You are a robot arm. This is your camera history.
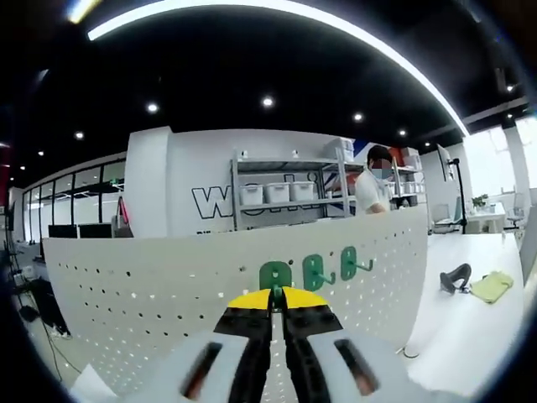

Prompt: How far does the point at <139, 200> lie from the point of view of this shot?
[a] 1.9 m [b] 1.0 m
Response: a

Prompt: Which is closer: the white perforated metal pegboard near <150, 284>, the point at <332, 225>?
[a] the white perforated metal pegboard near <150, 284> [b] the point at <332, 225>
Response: a

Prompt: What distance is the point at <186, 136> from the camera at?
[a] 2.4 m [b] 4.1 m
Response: a

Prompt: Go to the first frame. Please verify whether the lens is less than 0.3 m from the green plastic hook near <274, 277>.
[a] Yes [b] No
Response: a

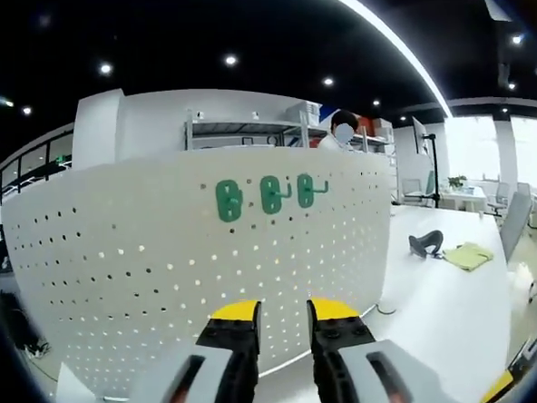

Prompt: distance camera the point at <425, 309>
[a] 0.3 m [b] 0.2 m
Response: a

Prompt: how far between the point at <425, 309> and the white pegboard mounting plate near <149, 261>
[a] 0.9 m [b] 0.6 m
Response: b

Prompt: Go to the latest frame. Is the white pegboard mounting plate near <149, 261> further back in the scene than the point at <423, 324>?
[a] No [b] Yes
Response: a

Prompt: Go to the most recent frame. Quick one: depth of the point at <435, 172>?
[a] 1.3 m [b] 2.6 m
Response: a

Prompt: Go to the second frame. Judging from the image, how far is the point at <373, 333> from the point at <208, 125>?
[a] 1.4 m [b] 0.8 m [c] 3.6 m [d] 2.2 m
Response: d

